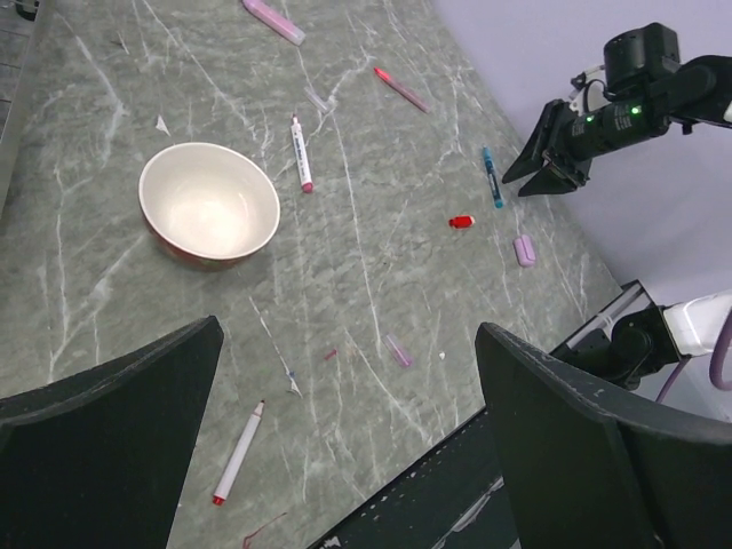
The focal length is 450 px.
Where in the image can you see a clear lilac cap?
[398, 350]

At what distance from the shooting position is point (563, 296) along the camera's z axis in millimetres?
661

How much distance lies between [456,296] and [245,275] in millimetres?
261

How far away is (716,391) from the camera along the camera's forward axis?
0.731 metres

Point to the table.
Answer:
(350, 331)

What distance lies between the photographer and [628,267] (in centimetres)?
78.4

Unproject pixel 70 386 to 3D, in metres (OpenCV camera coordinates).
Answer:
(-0.061, 0.022, 0.092)

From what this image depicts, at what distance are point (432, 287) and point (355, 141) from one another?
217mm

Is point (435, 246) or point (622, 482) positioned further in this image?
point (435, 246)

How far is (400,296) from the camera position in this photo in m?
0.512

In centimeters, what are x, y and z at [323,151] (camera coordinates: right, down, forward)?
(-5.1, -15.5, 54.9)

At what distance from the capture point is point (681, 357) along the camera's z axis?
18.35 inches

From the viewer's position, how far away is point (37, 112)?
40.0cm

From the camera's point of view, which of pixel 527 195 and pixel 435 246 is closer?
pixel 435 246

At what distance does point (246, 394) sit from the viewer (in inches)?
15.12

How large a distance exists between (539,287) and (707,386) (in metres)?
0.366

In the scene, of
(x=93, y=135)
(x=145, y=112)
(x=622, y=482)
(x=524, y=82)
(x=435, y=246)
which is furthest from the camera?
(x=524, y=82)

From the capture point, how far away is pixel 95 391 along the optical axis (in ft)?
0.289

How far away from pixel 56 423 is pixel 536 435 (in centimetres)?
9.2
